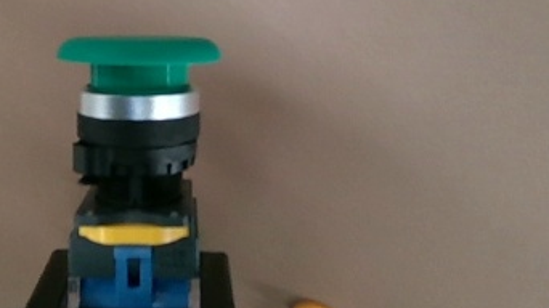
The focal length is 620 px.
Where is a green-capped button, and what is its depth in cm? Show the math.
Position in the image: (127, 63)
Opposite edges: (139, 37), (139, 93)
Size in the image = 93 - 37 = 56 px
Actual size ~ 1.3 cm
Distance = focal length * actual size / size in the image = 620 * 1.3 / 56 = 14.4 cm
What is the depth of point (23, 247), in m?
0.422
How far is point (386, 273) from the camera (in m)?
0.402
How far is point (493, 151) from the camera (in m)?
0.388
